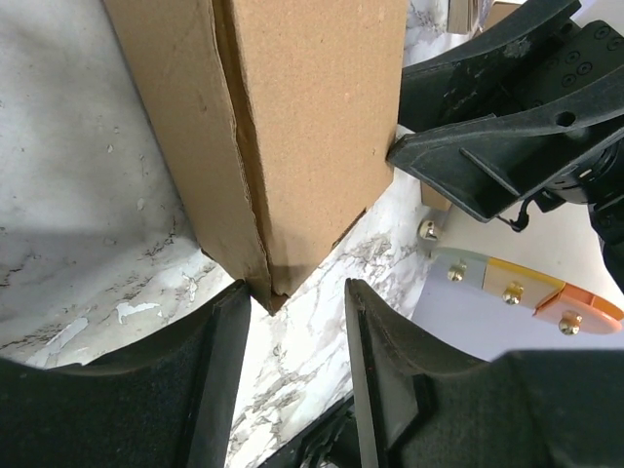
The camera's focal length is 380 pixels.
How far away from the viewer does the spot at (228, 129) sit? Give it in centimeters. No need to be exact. 9cm
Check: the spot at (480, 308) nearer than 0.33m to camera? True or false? false
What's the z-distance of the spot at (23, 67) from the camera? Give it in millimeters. 96mm
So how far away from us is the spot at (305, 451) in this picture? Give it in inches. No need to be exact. 16in
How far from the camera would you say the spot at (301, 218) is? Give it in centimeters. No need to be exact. 13cm
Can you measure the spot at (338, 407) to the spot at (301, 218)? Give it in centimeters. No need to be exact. 42cm
